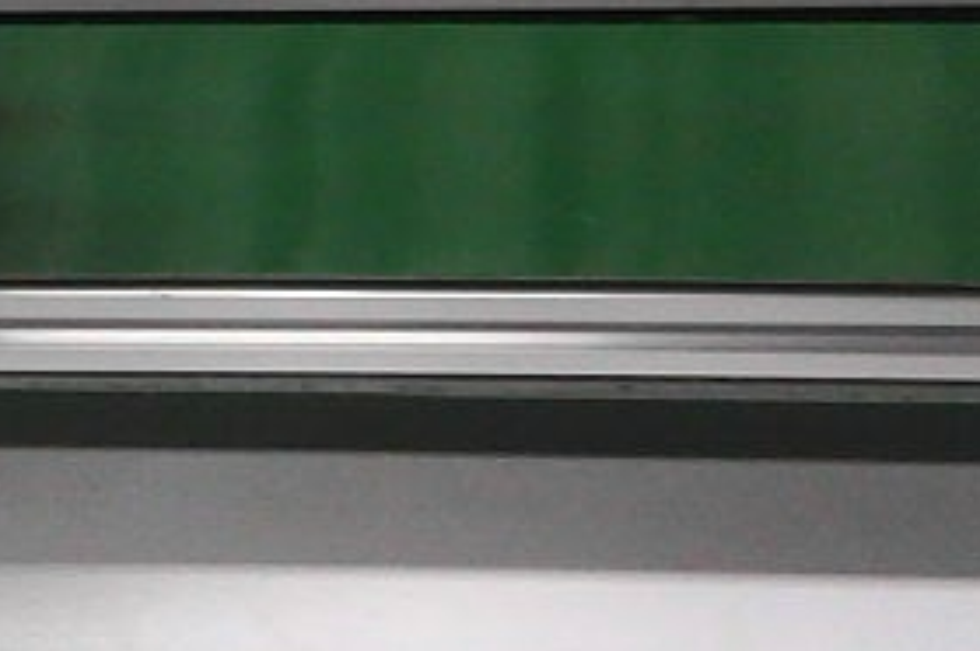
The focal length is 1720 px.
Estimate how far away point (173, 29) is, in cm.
48.4
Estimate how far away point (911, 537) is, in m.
0.384
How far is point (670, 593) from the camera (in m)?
0.369
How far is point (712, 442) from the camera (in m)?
0.419
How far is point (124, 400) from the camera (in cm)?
44.1
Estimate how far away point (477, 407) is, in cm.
43.6
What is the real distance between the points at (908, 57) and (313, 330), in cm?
18.9
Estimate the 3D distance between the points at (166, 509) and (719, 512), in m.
0.127
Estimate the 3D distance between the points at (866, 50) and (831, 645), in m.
0.174
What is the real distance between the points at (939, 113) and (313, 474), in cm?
17.8
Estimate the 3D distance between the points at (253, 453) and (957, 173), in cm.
18.0
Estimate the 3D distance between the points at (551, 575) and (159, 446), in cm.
10.6
